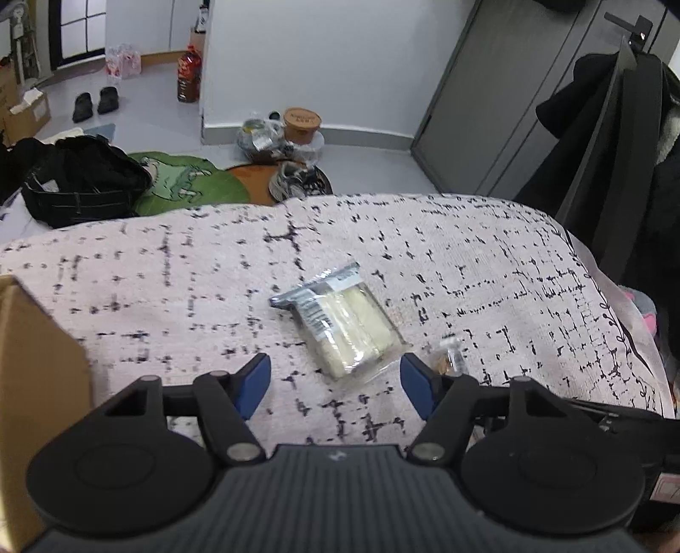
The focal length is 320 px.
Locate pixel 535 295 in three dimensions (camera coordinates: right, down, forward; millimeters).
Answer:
(185, 10, 253)

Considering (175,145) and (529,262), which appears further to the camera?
(175,145)

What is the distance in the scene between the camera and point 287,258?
0.237m

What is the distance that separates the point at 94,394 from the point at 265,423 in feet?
0.380

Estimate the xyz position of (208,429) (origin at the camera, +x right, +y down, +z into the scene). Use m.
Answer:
(-0.031, 0.035, 0.066)

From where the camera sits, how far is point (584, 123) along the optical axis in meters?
0.385

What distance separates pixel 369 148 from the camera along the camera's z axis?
1.310 meters

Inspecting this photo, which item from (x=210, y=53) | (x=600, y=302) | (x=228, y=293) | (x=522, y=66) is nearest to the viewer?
(x=228, y=293)

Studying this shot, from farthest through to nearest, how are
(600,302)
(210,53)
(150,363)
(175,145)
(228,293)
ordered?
(175,145) → (210,53) → (600,302) → (228,293) → (150,363)

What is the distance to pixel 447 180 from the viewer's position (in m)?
1.198

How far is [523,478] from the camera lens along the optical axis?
4.5cm

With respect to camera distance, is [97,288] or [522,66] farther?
[522,66]

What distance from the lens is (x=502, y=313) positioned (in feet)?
0.813

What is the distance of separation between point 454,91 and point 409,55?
0.767 feet

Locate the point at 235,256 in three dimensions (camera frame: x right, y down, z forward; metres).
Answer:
(-0.075, -0.020, 0.225)

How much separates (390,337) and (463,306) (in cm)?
9.5

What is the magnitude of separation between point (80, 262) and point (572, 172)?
707 millimetres

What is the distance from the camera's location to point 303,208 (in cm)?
27.6

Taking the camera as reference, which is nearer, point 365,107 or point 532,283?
point 532,283

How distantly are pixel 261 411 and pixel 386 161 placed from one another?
1287 mm

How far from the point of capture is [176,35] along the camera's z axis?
1.402m

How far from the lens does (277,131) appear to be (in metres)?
0.989

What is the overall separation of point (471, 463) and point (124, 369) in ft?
0.656
